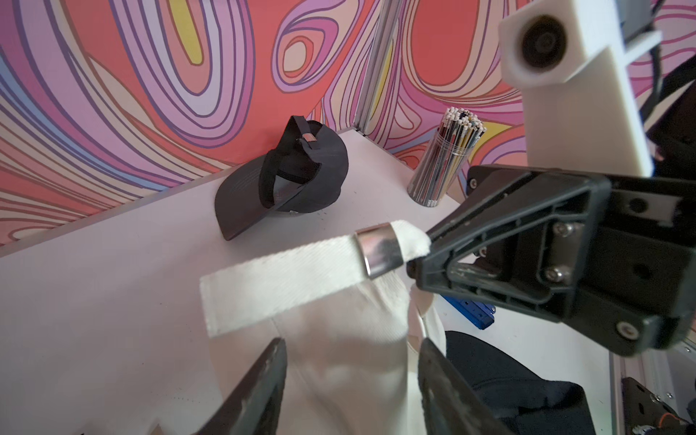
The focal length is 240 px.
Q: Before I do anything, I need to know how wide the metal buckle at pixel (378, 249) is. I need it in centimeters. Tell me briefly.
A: The metal buckle at pixel (378, 249) is approximately 1.6 centimeters in width.
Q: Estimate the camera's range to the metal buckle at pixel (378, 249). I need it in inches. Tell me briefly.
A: From the lens, the metal buckle at pixel (378, 249) is about 3.8 inches away.
